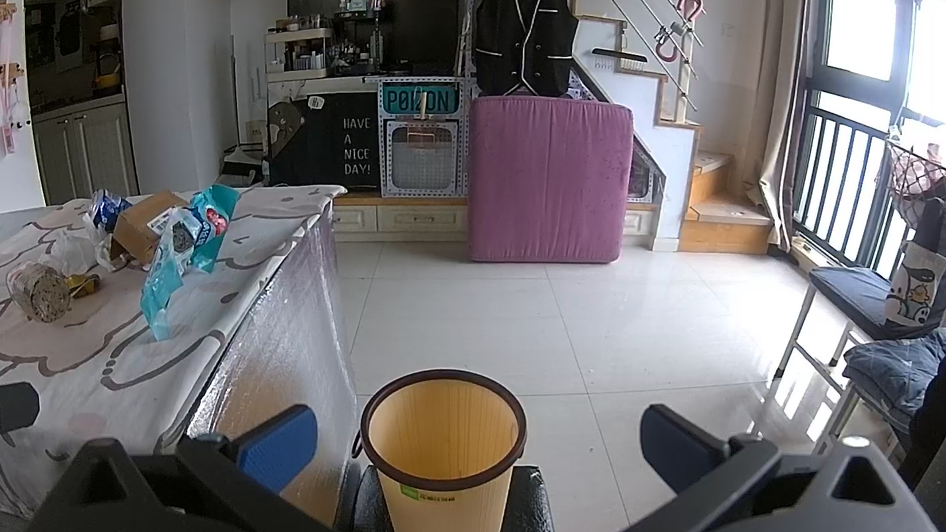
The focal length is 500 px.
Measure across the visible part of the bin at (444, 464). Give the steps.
True size ≈ 21.7 cm
Opposite edges: (366, 455), (520, 458)
Apparent size = √((520 - 366)² + (458 - 455)²) = 154 px
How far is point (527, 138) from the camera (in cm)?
211.6
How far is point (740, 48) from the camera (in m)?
2.466
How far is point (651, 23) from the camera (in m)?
2.055
